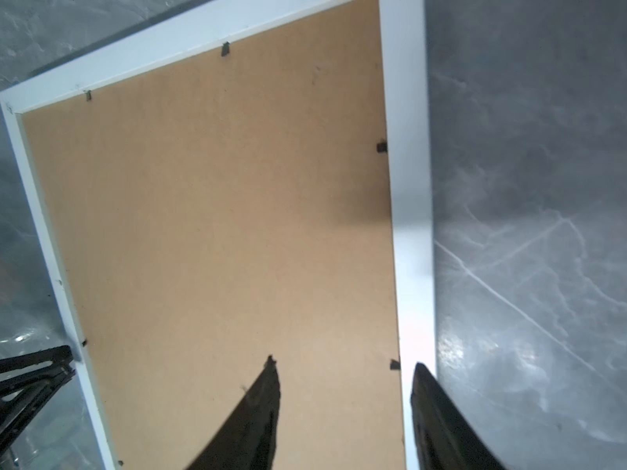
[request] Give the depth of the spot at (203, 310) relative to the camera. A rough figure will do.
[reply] Roughly 0.21 metres from the viewpoint.
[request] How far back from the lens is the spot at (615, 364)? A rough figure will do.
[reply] Roughly 0.11 metres from the viewpoint.
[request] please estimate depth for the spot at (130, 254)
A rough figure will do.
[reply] 0.23 metres or so.
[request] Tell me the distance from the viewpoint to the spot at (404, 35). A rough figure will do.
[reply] Estimated at 0.11 metres.
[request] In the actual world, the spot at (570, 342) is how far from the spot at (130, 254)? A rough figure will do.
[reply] Roughly 0.30 metres.
